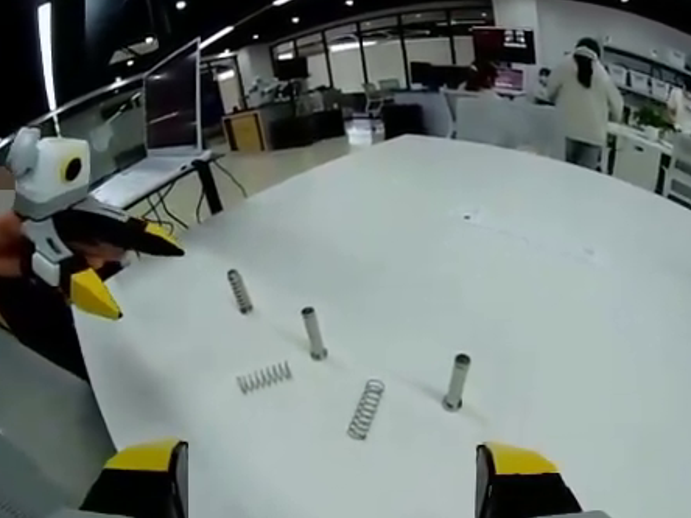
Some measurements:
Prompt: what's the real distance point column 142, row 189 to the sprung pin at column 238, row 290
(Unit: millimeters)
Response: 332 millimeters

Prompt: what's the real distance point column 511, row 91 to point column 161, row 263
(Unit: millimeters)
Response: 3295 millimeters

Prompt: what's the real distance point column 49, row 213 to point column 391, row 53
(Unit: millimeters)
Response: 6336 millimeters

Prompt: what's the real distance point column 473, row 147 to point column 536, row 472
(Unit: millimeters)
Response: 1074 millimeters

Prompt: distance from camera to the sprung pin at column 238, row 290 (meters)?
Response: 0.366 meters

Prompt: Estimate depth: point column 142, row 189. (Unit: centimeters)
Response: 51.2 centimeters

